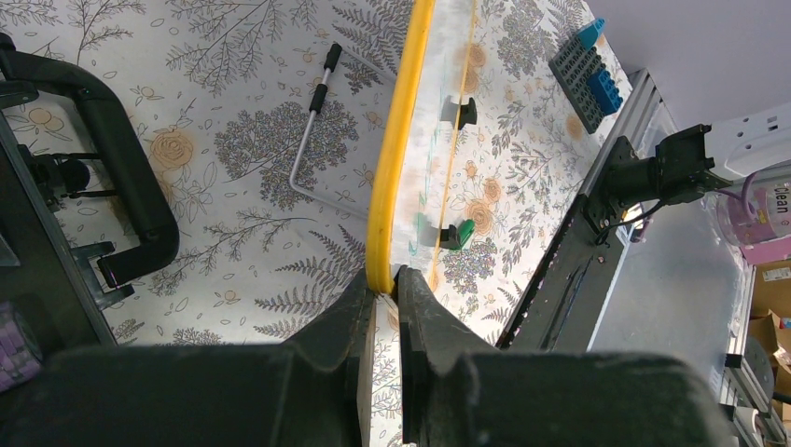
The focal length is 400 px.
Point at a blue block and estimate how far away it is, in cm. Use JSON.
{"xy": [603, 88], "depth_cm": 61.4}
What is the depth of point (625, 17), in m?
0.735
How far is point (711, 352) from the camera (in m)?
0.747
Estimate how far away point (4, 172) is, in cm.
19.9
